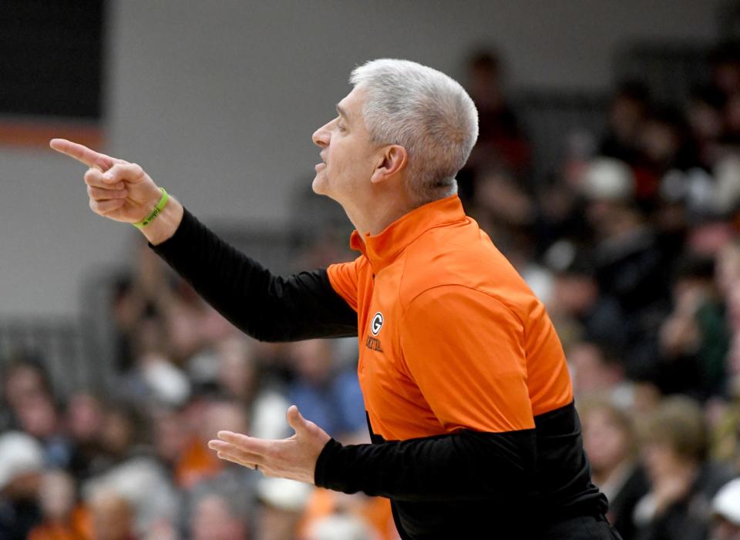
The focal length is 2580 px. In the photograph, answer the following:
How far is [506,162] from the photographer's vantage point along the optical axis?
1894 cm

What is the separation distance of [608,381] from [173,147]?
8.63 m

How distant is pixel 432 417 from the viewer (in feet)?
16.6

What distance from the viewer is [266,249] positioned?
1992 centimetres

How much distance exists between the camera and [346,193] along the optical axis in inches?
213

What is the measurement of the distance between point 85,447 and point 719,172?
4091 millimetres

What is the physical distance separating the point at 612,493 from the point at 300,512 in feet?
6.41

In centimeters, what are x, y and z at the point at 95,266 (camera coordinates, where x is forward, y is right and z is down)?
(1995, -213, -3)

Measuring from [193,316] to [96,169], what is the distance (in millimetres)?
11605

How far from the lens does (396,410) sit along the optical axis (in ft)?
16.7

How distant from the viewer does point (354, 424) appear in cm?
1314

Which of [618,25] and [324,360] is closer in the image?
[324,360]

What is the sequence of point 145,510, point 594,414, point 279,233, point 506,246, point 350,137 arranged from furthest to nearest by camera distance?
point 279,233, point 506,246, point 145,510, point 594,414, point 350,137

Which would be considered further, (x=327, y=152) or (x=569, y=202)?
(x=569, y=202)

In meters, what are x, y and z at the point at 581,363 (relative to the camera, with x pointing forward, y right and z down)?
(12.02, 0.99, 0.43)

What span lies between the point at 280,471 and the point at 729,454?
16.2ft

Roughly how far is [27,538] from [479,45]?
8652 millimetres

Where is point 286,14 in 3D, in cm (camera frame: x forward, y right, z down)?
(2053, -67, -204)

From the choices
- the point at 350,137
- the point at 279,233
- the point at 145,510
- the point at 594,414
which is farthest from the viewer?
the point at 279,233

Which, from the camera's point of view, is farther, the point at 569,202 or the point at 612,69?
the point at 612,69

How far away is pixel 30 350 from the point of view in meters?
19.0

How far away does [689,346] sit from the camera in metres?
12.1

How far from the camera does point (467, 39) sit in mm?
20578
